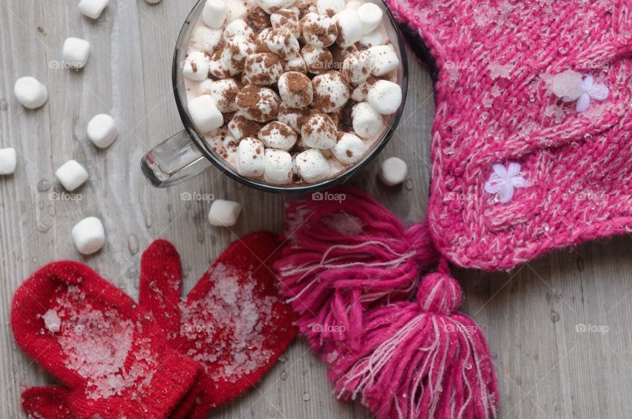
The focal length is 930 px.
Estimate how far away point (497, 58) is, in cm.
43.2
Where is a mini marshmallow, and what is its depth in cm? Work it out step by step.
Pixel: (258, 103)
Edge pixels: (237, 95), (278, 110)
Span in the image = √((278 - 237)² + (110 - 95)²) = 44 px
True span ≈ 1.8 cm
Depth = focal length · true span / span in the image = 930 · 1.8 / 44 = 38.0 cm
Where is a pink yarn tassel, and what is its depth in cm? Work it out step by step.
Pixel: (347, 263)
Edge pixels: (297, 323), (390, 213)
Span in the image = √((390 - 297)² + (323 - 213)²) = 144 px
True span ≈ 6.8 cm
Depth = focal length · true span / span in the image = 930 · 6.8 / 144 = 43.9 cm
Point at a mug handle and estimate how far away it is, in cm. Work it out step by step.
Pixel: (173, 161)
Edge pixels: (143, 172), (199, 152)
Span in the image = √((199 - 143)² + (172 - 152)²) = 59 px
True span ≈ 2.6 cm
Depth = focal length · true span / span in the image = 930 · 2.6 / 59 = 41.0 cm
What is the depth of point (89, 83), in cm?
44.9
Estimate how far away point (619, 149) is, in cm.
42.9
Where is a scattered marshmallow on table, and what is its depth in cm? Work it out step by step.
Pixel: (89, 235)
Edge pixels: (85, 254), (91, 217)
Span in the image = √((91 - 85)² + (254 - 217)²) = 37 px
True span ≈ 1.8 cm
Depth = focal length · true span / span in the image = 930 · 1.8 / 37 = 45.2 cm
